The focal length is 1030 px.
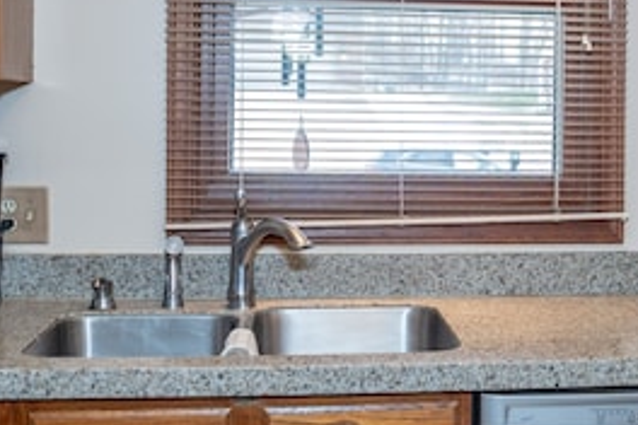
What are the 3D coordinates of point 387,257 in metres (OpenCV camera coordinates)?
(0.15, 0.09, 2.17)

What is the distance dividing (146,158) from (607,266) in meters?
1.00

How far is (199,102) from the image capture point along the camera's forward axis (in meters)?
2.19

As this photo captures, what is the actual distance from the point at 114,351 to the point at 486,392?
773 millimetres

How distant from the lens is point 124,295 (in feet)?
7.19

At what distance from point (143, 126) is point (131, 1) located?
0.26m

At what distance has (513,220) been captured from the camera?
2.20 m

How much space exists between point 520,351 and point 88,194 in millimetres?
988

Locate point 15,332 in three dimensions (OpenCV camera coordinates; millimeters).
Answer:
(-520, 204, 1910)

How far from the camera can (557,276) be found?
85.5 inches

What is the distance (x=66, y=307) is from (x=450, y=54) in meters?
0.93

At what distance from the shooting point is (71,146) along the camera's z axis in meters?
2.20

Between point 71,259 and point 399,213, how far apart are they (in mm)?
673

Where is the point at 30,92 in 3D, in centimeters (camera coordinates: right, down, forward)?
(-58, -25, 219)

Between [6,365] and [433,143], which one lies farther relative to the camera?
[433,143]

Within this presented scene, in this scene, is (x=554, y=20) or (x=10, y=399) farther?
(x=554, y=20)

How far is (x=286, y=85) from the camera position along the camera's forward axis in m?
2.18

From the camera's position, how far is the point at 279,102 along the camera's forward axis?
7.18 ft

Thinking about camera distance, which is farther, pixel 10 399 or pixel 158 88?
pixel 158 88

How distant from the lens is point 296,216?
7.23 ft

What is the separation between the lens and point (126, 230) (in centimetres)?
221
